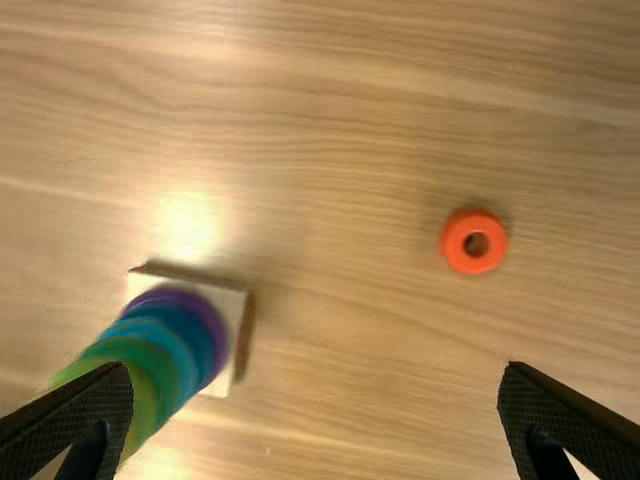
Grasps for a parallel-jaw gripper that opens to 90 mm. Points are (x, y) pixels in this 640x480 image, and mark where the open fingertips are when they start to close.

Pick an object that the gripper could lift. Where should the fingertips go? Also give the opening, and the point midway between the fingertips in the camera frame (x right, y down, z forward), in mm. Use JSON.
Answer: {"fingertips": [[440, 277], [497, 197]], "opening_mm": 65, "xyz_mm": [104, -2, 260]}

